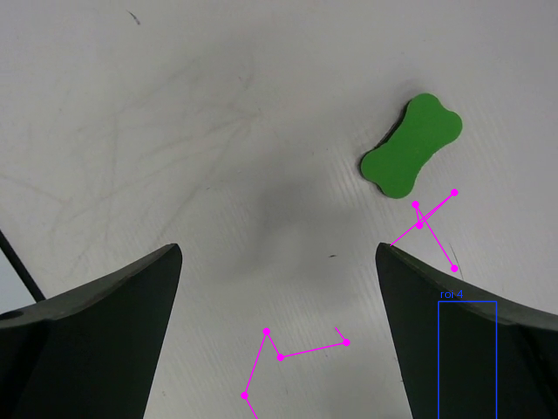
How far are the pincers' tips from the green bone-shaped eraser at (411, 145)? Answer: approx. 5.6 in
